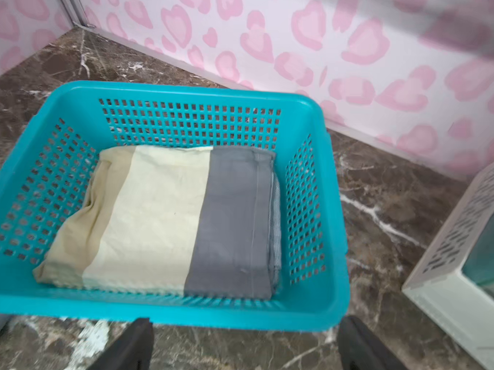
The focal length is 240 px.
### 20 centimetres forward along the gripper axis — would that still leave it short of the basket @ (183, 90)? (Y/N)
Y

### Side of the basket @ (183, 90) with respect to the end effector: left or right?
Going by the photo, left.

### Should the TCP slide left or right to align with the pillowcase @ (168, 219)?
I'd say left.

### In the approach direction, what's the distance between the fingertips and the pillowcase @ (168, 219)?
21.7 centimetres ahead.

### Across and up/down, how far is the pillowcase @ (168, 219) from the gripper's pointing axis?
Shift 10.2 centimetres left and 9.0 centimetres down.

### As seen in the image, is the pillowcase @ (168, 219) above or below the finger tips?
The pillowcase @ (168, 219) appears above the finger tips in the image.

